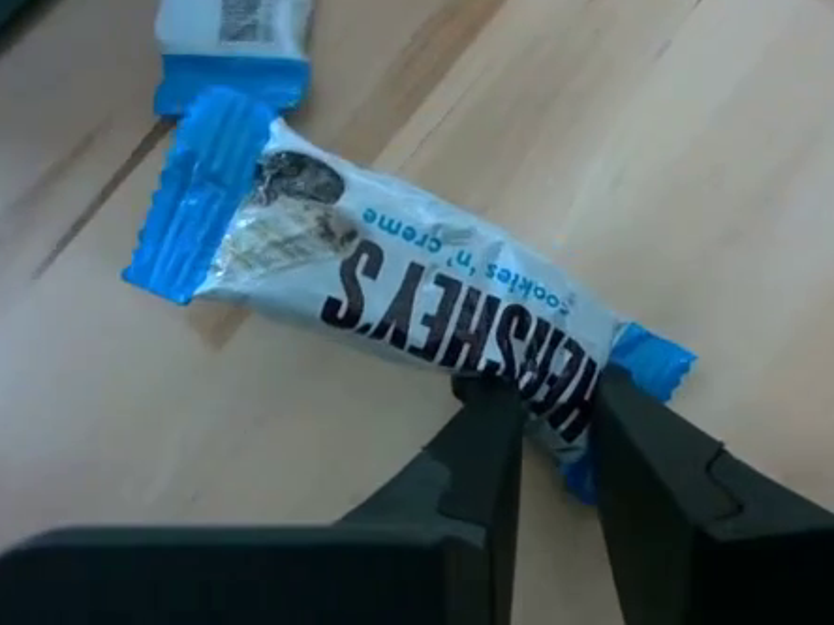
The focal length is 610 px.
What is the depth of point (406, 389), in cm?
11.6
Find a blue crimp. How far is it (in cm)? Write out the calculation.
Pixel: (205, 182)
Edges: (162, 295), (237, 95)
Size in the image = √((237 - 162)² + (295 - 95)²) = 214 px
Real size ≈ 3.1 cm
Depth = focal length · real size / size in the image = 610 · 3.1 / 214 = 8.8 cm
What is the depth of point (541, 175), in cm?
12.6
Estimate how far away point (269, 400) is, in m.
0.117
